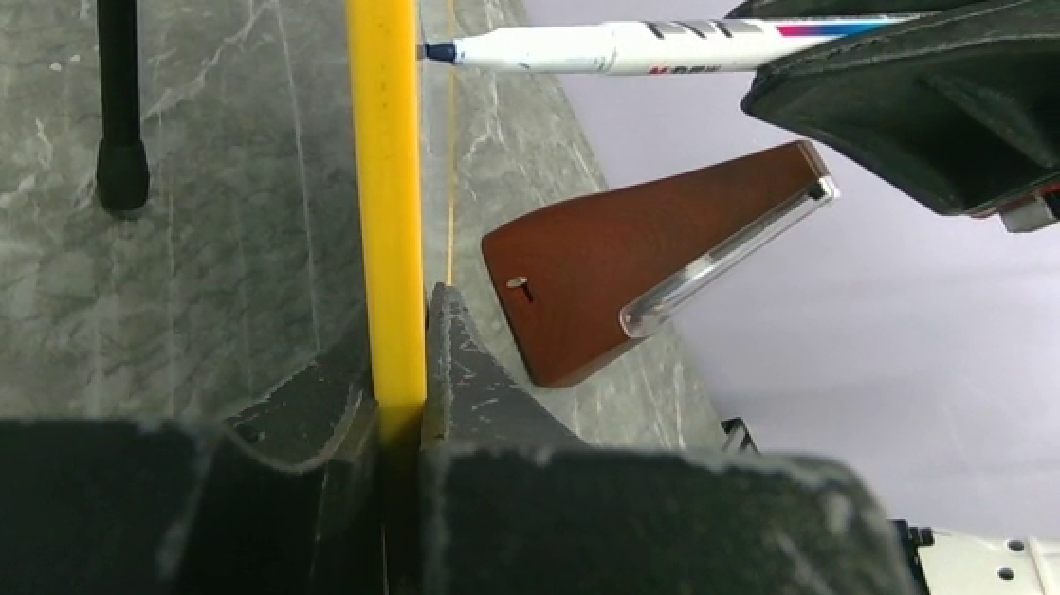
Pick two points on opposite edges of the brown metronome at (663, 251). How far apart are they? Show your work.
Physical size ≈ 20.0 cm
Edges: (507, 317), (831, 182)
Apparent size = √((831 − 507)² + (317 − 182)²) = 351 px
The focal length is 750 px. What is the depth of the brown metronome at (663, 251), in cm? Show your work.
Depth = focal length × physical size ÷ apparent size = 750 × 20.0 ÷ 351 = 42.7 cm
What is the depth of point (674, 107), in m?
0.724
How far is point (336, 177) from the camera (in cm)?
39.8
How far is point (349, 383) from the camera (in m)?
0.092
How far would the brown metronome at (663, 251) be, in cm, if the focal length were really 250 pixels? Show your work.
Depth = focal length × physical size ÷ apparent size = 250 × 20.0 ÷ 351 = 14.2 cm
